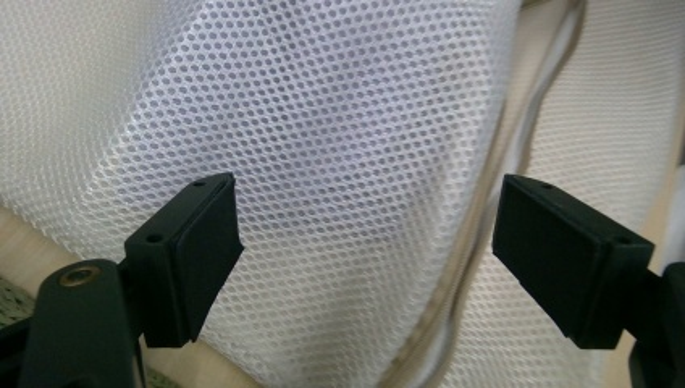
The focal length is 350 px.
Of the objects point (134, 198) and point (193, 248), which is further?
point (134, 198)

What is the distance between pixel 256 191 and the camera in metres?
0.160

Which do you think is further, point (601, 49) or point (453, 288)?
point (601, 49)

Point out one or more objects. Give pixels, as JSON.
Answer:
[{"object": "mesh", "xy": [356, 146]}]

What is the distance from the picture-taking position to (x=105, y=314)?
5.7 cm

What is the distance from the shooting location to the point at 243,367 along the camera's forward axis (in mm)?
146

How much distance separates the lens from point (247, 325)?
0.488 feet

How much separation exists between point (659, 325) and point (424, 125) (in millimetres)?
113

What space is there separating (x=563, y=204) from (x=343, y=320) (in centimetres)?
10.1

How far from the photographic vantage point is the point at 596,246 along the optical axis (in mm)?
70

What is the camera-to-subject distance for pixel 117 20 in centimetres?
20.0

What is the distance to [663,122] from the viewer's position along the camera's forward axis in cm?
20.1

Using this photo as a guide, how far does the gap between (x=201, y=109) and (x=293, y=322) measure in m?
0.100

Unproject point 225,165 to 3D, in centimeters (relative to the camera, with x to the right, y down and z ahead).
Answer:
(-5.3, -1.3, 15.8)

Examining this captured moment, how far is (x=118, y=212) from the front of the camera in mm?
147

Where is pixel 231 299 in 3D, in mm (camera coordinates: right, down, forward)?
(-48, 45, 150)

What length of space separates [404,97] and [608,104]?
0.437ft

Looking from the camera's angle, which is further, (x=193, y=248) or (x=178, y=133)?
(x=178, y=133)
